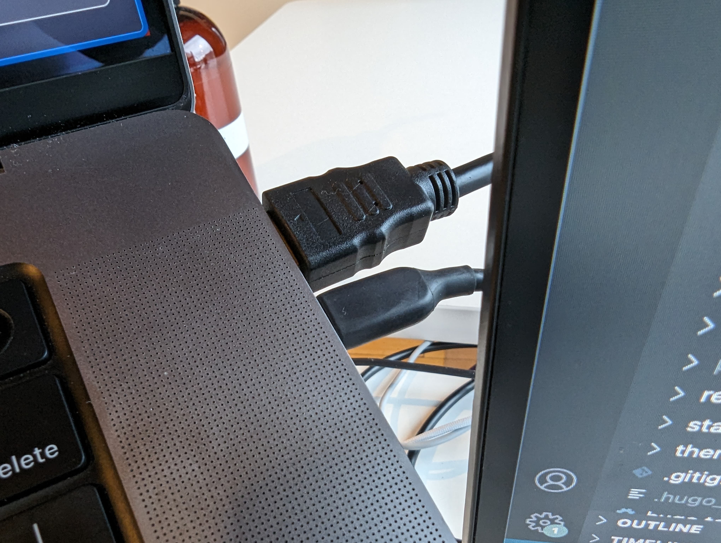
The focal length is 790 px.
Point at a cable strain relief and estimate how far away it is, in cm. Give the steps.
Location: (437, 186)
Opposite edges: (424, 162), (451, 213)
Apparent span = √((451 − 424)² + (213 − 162)²) = 58 px
Physical span ≈ 1.3 cm
Distance from the camera = focal length × physical span / apparent span = 790 × 1.3 / 58 = 17.7 cm
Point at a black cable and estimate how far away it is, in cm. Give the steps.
Location: (366, 211)
Opposite edges: (284, 237), (489, 174)
Apparent span = √((489 − 284)² + (237 − 174)²) = 214 px
Physical span ≈ 4.4 cm
Distance from the camera = focal length × physical span / apparent span = 790 × 4.4 / 214 = 16.2 cm
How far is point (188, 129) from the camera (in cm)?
16.2
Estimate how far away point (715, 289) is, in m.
0.110
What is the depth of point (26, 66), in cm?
15.5
